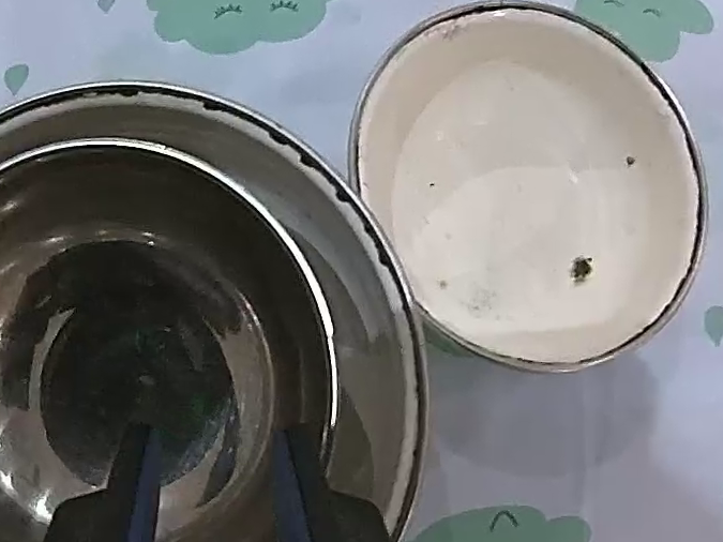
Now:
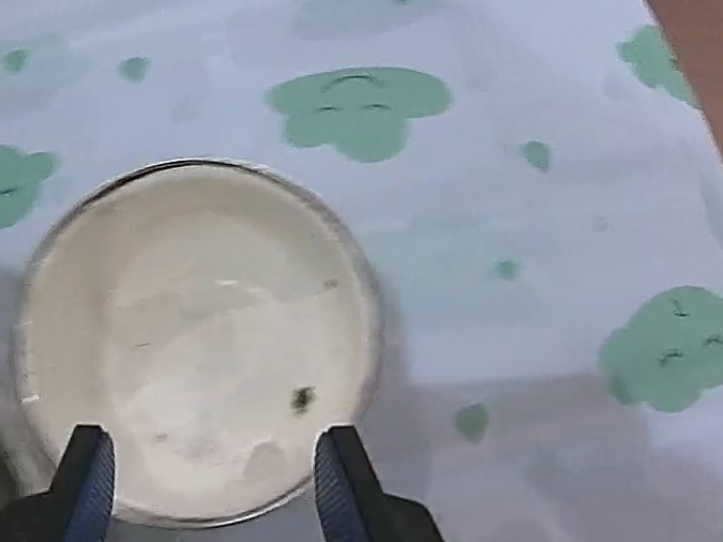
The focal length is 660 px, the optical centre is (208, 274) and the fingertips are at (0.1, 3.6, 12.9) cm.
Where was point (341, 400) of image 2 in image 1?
[633, 274]
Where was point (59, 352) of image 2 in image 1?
[377, 170]
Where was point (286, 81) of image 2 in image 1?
out of view
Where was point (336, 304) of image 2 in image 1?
[639, 181]
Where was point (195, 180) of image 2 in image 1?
[537, 26]
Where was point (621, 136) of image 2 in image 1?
out of view
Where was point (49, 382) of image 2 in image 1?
[373, 197]
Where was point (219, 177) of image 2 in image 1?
[563, 28]
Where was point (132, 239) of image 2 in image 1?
[448, 74]
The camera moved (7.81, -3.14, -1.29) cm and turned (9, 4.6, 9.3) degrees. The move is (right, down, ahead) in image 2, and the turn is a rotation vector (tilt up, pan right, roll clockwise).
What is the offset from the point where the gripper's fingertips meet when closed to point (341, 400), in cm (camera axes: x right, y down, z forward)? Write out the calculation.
Match in image 1: (633, 274)
Lens distortion: too large to triangulate
Depth ≈ 20.4 cm
Right of the camera = (x - centre x) * depth / focal length = (341 - 208) * 20.4 / 660 = 4.1 cm
Down from the camera = (y - centre y) * depth / focal length = (400 - 274) * 20.4 / 660 = 3.9 cm
From the fingertips = (right, down, depth) - fingertips = (4.1, 3.9, 20.4) - (0.1, 3.6, 12.9) = (4.0, 0.3, 7.5) cm
Would closing now pinch that exact spot? no
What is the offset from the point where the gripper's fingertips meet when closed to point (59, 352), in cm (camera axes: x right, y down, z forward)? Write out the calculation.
Match in image 1: (377, 170)
Lens distortion: small
With the camera's turn undone = (377, 170) rotated by (-9, -4.6, -9.3) degrees = (310, 254)
Disparity in x = 310 - 59 = 251 px
Pixels from centre = 310 - 208 = 102 px
Depth = (focal length * move right - pixels from centre * move ahead) / disparity = (660 * 7.81 - 102 * (-1.29)) / 251 = (5154.6 - (-131.58)) / 251 = 5286.18 / 251 = 21.1 cm
Right of the camera ≈ -4.9 cm
Down from the camera ≈ 2.5 cm
From the fingertips = (right, down, depth) - fingertips = (-4.9, 2.5, 21.1) - (0.1, 3.6, 12.9) = (-5.0, -1.1, 8.2) cm
Would closing now pinch that exact spot? no
